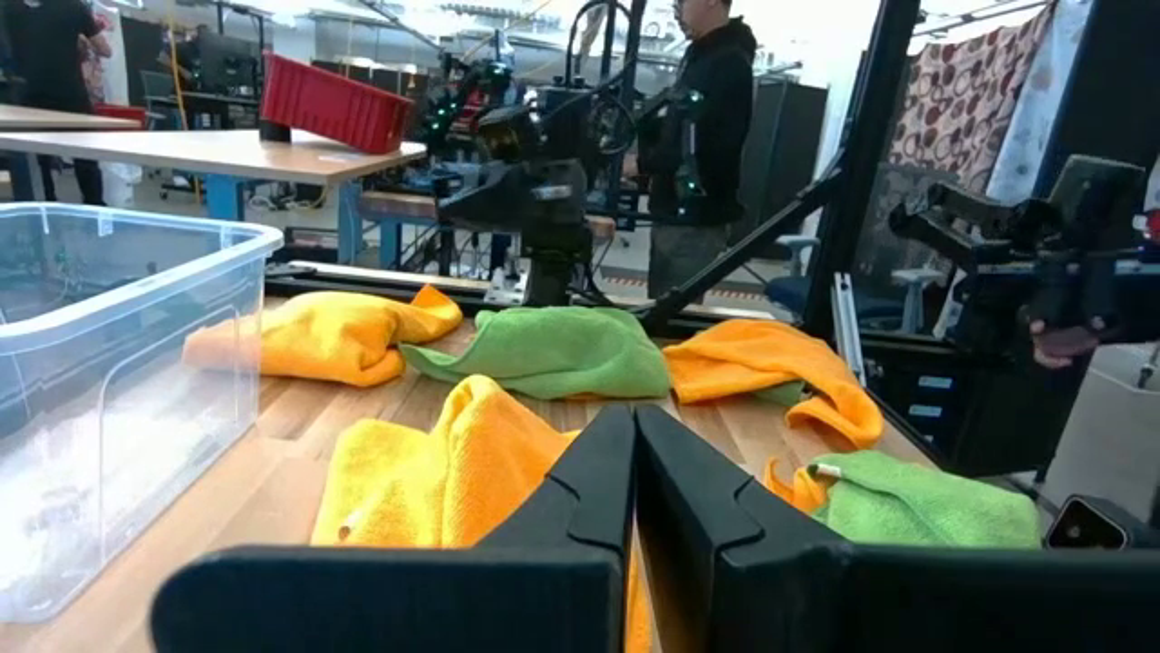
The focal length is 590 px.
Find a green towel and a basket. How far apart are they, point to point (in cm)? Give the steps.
Green towel: pixel (557, 352), depth ≈ 56.3 cm
Basket: pixel (319, 102), depth ≈ 188.4 cm
Offset across the image ≈ 112.4 cm
Depth offset = 188.4 − 56.3 = 132.1 cm
Distance = √(offset across the image² + depth offset²) = √(112.4² + 132.1²) = 173.4 cm
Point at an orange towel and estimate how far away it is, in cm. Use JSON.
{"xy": [425, 488], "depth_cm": 34.6}
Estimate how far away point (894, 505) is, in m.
0.35
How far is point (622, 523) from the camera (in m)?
0.06
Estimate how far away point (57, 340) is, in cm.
23.2
